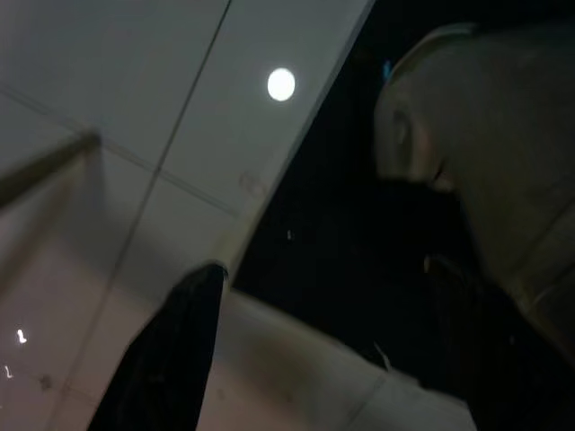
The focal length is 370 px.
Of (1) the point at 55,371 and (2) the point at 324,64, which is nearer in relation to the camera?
(2) the point at 324,64

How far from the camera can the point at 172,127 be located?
2.190 ft

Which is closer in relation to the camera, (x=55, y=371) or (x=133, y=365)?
(x=133, y=365)

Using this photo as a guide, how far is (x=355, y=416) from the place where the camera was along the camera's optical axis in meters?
0.843

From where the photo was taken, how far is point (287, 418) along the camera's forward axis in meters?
0.856

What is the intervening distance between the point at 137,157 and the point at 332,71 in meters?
0.392

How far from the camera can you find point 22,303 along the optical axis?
32.67 inches

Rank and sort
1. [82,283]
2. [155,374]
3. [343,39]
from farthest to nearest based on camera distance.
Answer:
[82,283], [343,39], [155,374]

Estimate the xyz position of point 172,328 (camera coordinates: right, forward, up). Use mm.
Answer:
(-25, 76, -24)

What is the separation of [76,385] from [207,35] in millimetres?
841

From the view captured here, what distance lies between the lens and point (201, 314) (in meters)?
0.088

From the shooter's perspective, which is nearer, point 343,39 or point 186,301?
point 186,301

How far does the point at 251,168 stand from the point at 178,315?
0.597 meters

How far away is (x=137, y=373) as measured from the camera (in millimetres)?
66

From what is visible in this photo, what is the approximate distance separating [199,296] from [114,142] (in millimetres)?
694

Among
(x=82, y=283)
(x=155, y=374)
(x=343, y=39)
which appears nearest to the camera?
(x=155, y=374)

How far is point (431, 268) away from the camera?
109mm

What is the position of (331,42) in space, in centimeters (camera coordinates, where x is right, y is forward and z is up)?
(6.3, 58.1, 27.4)

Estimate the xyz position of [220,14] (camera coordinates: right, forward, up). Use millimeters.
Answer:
(-116, 600, 329)

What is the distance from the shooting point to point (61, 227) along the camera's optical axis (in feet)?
2.539

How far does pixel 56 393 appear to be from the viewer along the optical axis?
0.879m

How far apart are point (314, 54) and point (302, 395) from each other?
0.720 metres

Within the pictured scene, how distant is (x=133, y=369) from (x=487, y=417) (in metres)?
0.074
